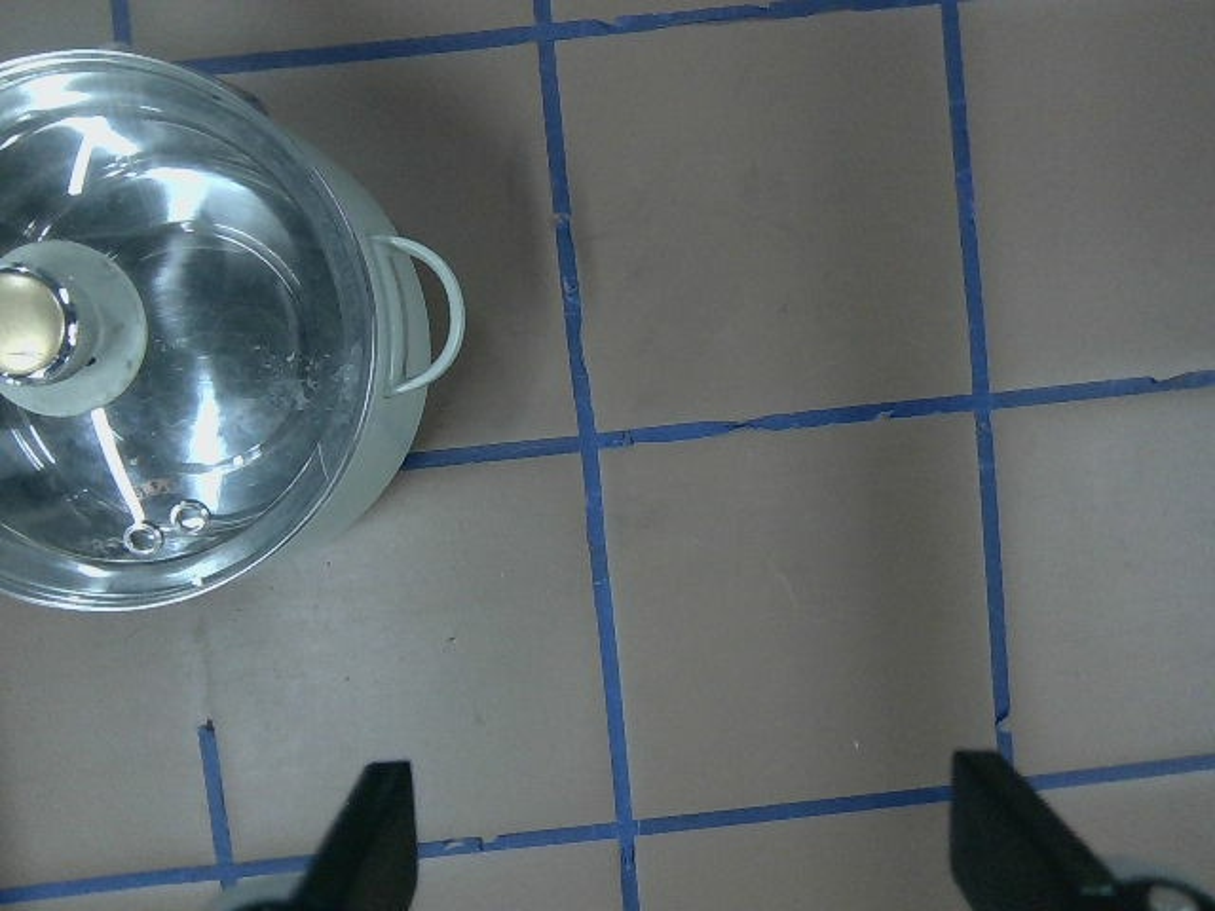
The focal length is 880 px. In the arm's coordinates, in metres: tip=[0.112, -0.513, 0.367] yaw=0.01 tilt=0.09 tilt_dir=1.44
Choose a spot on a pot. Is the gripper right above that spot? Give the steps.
Pot: pixel (390, 429)
Where the gripper would land: (627, 548)
Gap right in the picture ≈ -0.115 m
Gap up in the picture ≈ 0.071 m
Picture right, in the arm's axes = (cos(yaw), sin(yaw)) = (cos(0.01), sin(0.01)) = (1.000, 0.010)
Picture up, in the arm's axes = (-sin(yaw), cos(yaw)) = (-0.010, 1.000)
Move = gap right × picture right + gap up × picture up = -0.115 × (1.000, 0.010) + 0.071 × (-0.010, 1.000) = (-0.116, 0.070) m
Target = tip + move = (0.112, -0.513) + (-0.116, 0.070) = (-0.004, -0.443) m
Length of the move = √((-0.116)² + 0.070²) = 0.135 m
Lined up (within 0.02 m)? 0.135 ≥ 0.02, so no
